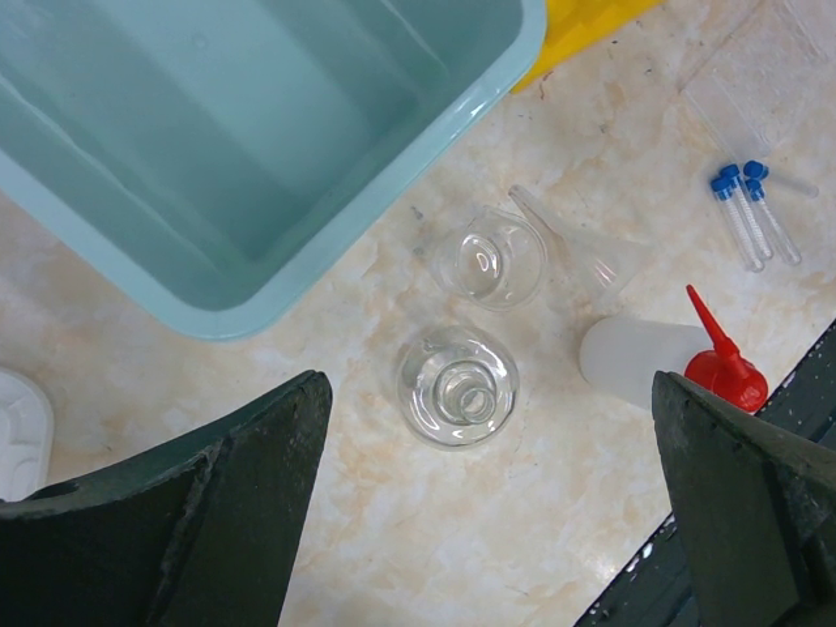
> If the test tube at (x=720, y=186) were pushed to the right in the image, would it end up nearer the photo's centre?
no
> Relative to the test tube, is a rightward gripper move in the camera view a move toward or away from it?
toward
> Of two statements, 'the teal bin at (x=208, y=131) is left of the centre' and 'the teal bin at (x=208, y=131) is right of the centre', which is false, the first or the second?
the second
> Taking x to grow rightward, would the offset dx = x_object - x_centre for the teal bin at (x=208, y=131) be negative or positive?
negative
